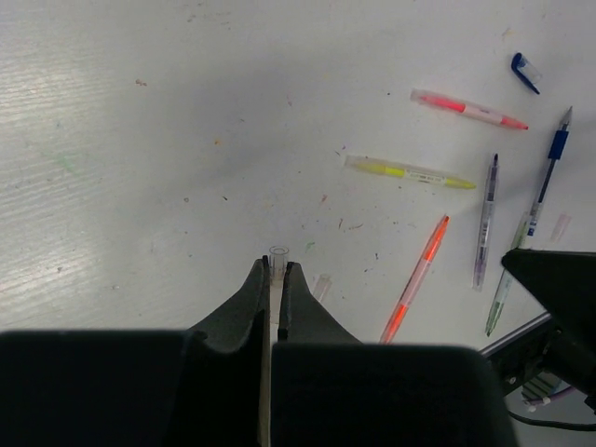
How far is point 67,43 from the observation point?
0.20 m

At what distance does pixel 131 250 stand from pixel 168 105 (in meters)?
0.10

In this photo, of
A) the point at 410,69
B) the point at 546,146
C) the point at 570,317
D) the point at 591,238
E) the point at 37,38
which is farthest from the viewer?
the point at 591,238

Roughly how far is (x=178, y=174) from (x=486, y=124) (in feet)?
0.91

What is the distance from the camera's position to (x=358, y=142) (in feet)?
0.93

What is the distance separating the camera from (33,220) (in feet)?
0.69

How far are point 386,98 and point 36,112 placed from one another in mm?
231

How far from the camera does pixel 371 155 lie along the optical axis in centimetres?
29.2

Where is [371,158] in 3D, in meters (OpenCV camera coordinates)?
(0.060, -0.054, 0.292)

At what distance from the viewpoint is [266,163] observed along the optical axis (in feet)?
0.85

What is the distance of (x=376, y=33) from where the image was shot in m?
0.27

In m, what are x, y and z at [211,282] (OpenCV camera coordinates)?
(-0.062, 0.042, 0.268)

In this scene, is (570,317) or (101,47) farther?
(570,317)

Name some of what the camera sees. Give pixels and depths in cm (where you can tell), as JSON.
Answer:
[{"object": "blue pen", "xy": [549, 171], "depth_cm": 38.1}, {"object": "green pen", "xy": [502, 289], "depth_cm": 41.0}, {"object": "yellow pen", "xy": [410, 171], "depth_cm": 30.8}, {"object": "orange pen", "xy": [416, 277], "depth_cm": 35.1}, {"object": "small cap", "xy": [277, 252]}, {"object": "pink-red pen", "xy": [470, 109], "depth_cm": 31.3}]

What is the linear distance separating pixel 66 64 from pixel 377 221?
0.795 feet

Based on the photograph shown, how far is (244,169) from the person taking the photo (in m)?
0.25

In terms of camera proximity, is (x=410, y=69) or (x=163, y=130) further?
(x=410, y=69)

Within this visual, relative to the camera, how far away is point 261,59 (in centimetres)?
23.7
